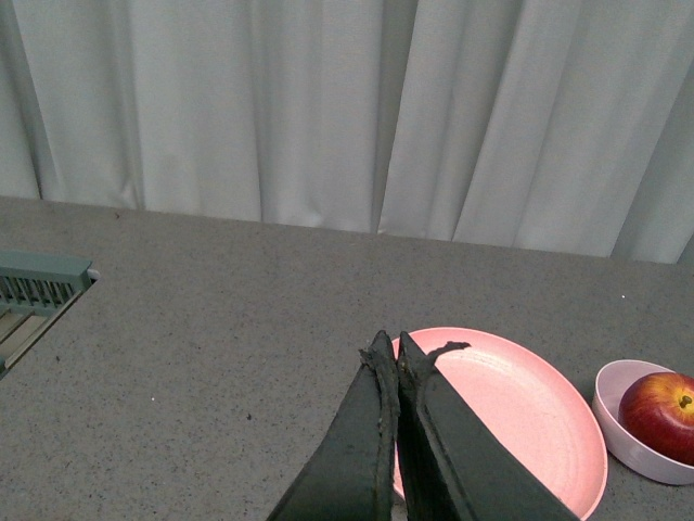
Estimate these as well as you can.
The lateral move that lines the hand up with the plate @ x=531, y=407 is 17.8 centimeters to the right.
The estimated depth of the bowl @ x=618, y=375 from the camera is 44.4 centimeters.
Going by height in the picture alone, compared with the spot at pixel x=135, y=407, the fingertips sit higher.
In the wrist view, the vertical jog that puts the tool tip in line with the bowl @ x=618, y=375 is 25.2 centimeters down.
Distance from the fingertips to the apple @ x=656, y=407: 39.0 centimeters.
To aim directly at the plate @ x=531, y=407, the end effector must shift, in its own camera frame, down.
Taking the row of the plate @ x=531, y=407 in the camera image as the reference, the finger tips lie above it.
